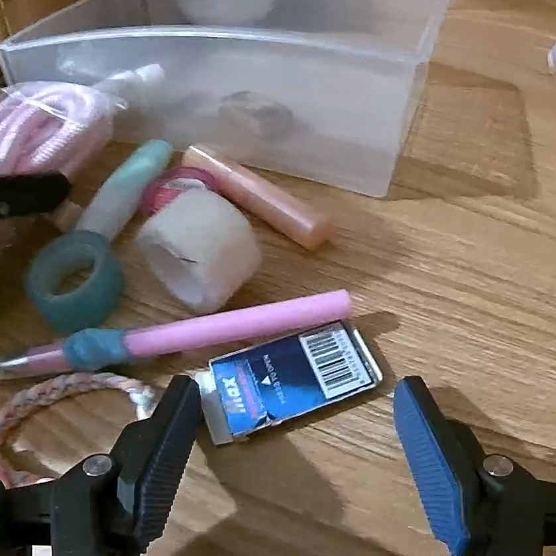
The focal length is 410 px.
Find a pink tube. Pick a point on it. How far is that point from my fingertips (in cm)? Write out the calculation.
Where the fingertips would meet: at (297, 398), depth ≈ 12.9 cm
Pink tube: at (241, 325), depth ≈ 12.5 cm
Forward = object depth - fingertip depth = 12.5 - 12.9 = -0.4 cm
Right of the fingertips ≈ -1.7 cm
Down from the fingertips ≈ -2.4 cm
Distance = √(forward² + right² + down²) = √((-0.4)² + (-1.7)² + (-2.4)²) = 3.0 cm
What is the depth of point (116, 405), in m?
0.123
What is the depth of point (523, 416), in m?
0.118
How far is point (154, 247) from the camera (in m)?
0.130
